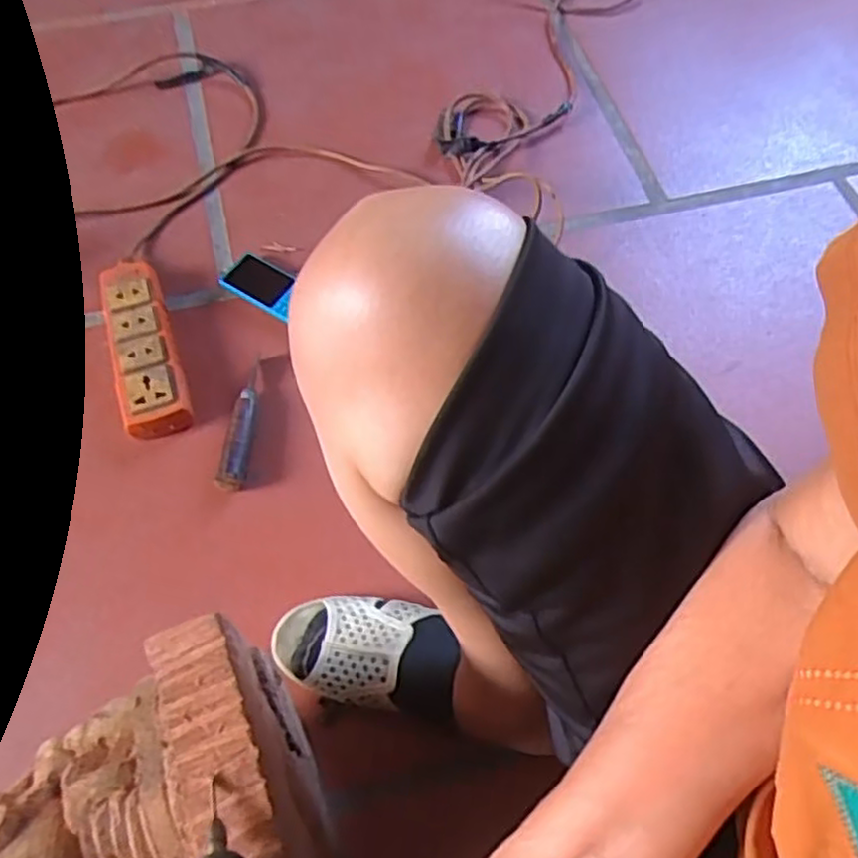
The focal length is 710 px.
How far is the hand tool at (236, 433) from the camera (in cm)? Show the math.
Edge pixels: (259, 362), (228, 489)
True size parallel to the image plane ≈ 12.8 cm
Apparent size = √((259 - 228)² + (489 - 362)²) = 131 px
Distance = focal length · true size / apparent size = 710 · 12.8 / 131 = 69.4 cm
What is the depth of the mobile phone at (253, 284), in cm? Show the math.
Edge pixels: (219, 279), (288, 317)
True size parallel to the image plane ≈ 8.6 cm
Apparent size = √((288 - 219)² + (317 - 279)²) = 79 px
Distance = focal length · true size / apparent size = 710 · 8.6 / 79 = 77.3 cm
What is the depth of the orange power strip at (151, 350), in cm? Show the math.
Edge pixels: (119, 262), (161, 438)
True size parallel to the image plane ≈ 18.4 cm
Apparent size = √((161 - 119)² + (438 - 262)²) = 181 px
Distance = focal length · true size / apparent size = 710 · 18.4 / 181 = 72.2 cm
